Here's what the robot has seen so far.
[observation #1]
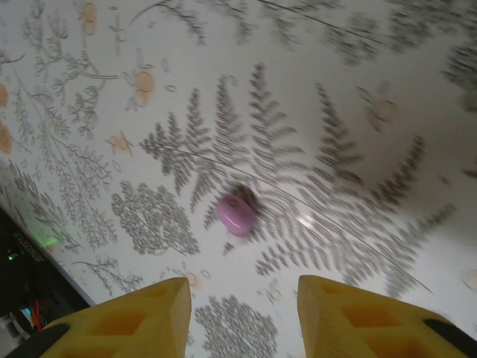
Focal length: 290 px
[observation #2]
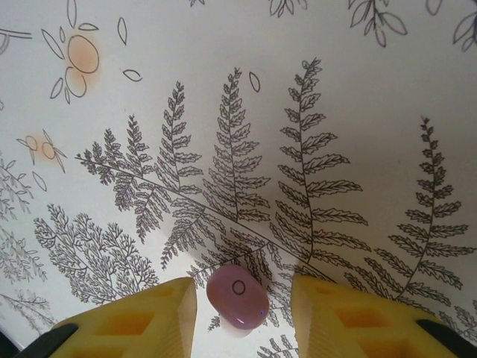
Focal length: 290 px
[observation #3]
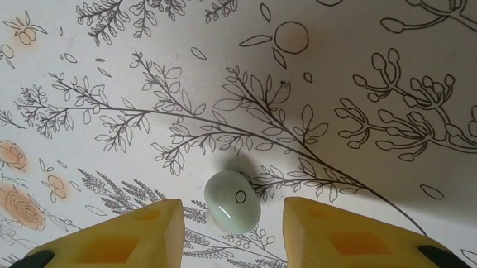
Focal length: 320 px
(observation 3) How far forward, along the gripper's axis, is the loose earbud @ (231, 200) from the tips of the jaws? roughly 0.006 m
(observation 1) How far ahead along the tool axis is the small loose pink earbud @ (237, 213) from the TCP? roughly 0.052 m
